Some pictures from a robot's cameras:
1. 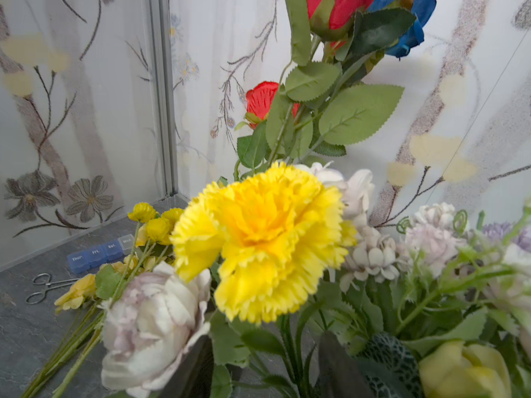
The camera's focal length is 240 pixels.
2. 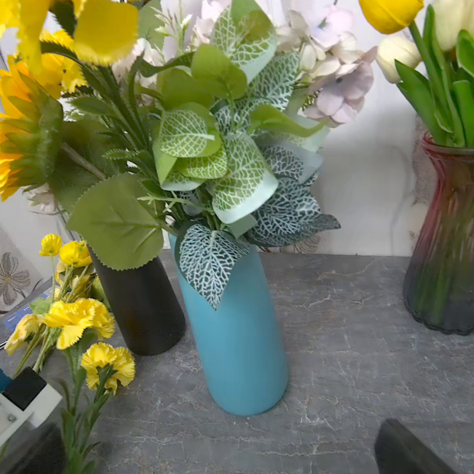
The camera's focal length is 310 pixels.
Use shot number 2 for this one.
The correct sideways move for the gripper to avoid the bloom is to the right.
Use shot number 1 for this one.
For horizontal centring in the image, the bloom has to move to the right.
